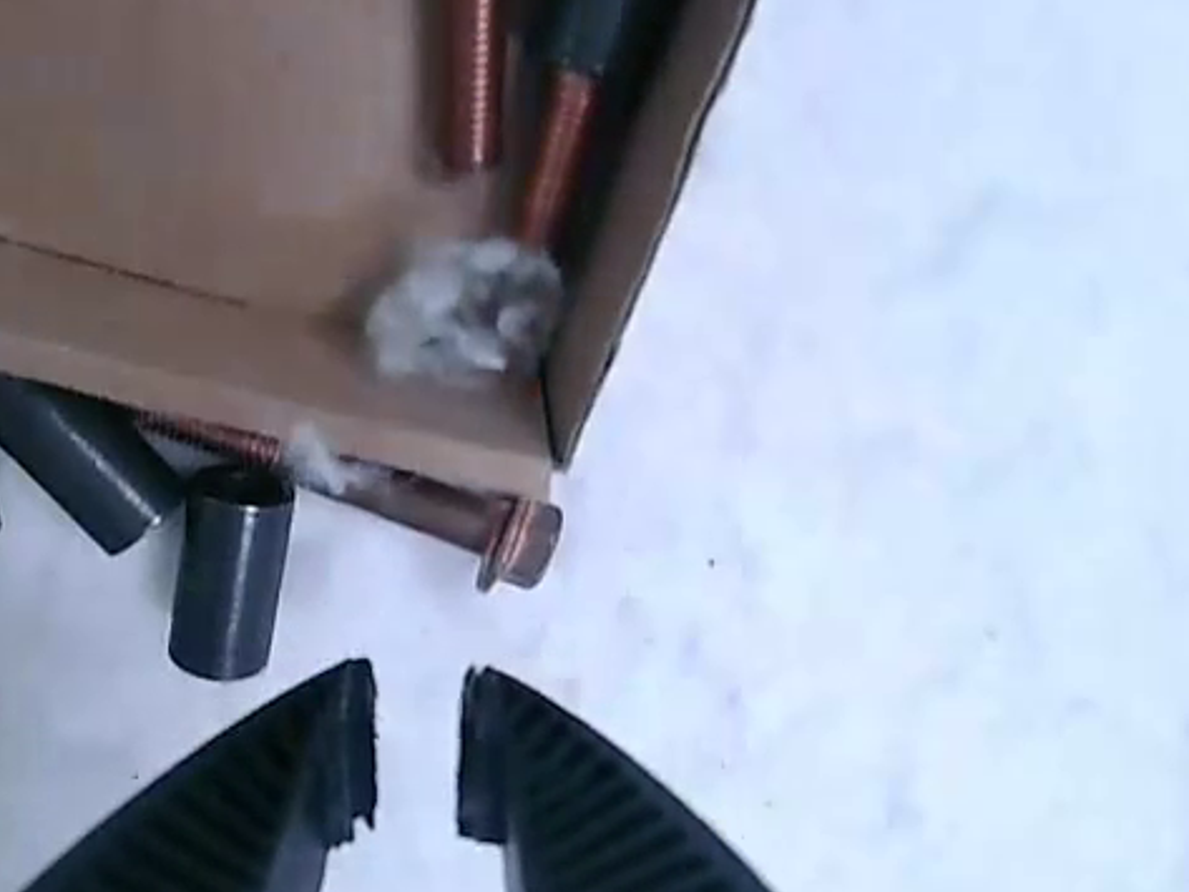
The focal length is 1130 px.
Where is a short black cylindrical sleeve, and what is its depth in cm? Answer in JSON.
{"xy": [232, 576], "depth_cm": 18.1}
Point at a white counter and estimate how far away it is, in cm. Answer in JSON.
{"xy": [923, 438], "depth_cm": 18.9}
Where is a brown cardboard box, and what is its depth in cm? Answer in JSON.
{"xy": [121, 287], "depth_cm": 17.1}
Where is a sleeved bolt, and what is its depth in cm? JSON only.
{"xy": [602, 11], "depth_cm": 14.9}
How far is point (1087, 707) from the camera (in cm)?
20.8
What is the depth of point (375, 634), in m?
0.208
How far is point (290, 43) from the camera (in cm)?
16.6
